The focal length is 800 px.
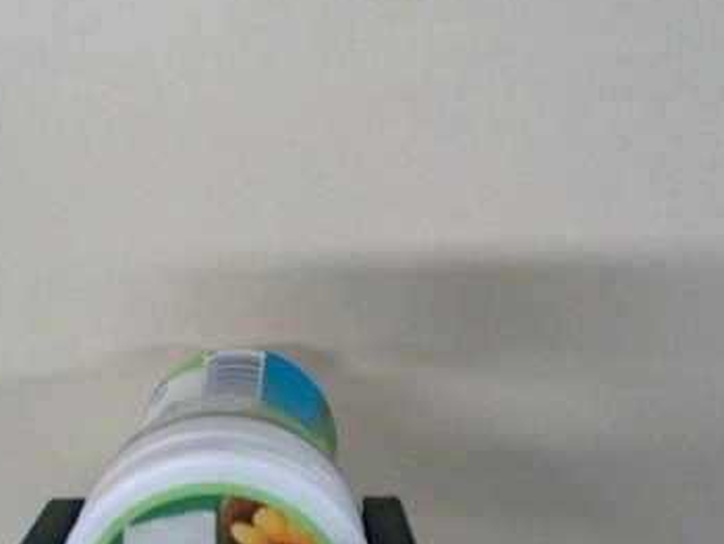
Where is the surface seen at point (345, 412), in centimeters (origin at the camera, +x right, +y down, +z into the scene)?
(-0.5, 4.2, 24.2)

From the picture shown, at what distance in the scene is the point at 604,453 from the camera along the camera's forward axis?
0.248 meters

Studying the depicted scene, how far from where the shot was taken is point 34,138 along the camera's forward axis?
222mm

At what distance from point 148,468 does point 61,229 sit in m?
0.120

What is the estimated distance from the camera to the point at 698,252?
0.239 metres

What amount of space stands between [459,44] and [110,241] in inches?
4.50

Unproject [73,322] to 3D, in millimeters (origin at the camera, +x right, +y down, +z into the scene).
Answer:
(-86, 15, 232)

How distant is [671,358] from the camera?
0.244m

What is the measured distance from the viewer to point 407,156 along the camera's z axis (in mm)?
230

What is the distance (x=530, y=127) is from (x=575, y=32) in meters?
0.029

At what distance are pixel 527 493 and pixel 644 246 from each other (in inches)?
3.20

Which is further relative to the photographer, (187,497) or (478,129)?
(478,129)

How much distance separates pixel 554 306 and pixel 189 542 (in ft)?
0.471

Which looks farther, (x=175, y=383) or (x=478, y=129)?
(x=478, y=129)

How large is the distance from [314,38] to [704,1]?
10.7 centimetres

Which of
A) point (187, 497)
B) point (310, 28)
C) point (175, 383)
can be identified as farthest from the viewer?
point (310, 28)

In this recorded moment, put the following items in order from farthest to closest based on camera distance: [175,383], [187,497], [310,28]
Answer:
[310,28]
[175,383]
[187,497]

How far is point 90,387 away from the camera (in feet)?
0.772

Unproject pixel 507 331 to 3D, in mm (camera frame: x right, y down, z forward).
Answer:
(42, 17, 240)

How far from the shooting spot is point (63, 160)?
224 millimetres

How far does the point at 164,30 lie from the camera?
0.719 feet

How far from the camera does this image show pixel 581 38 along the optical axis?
227 mm

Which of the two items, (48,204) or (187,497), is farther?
(48,204)
